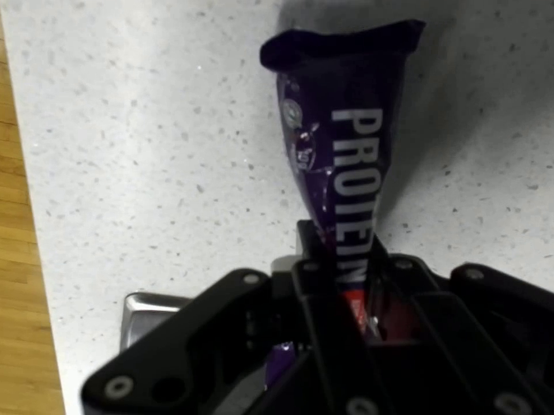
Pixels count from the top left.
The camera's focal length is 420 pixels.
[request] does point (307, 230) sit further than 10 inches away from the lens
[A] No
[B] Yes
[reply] [A]
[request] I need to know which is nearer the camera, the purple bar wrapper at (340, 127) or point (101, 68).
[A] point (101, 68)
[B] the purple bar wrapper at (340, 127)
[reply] [B]
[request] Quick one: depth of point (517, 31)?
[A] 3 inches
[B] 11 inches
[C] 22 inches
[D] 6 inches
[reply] [D]
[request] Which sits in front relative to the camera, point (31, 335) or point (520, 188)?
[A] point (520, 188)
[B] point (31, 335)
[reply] [A]
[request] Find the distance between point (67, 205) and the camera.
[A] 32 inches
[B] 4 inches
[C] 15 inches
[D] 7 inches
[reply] [D]
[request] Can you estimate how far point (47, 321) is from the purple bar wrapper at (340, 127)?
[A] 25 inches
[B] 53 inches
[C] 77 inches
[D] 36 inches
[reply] [C]
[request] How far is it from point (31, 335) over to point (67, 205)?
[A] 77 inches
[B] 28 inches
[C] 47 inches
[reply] [A]
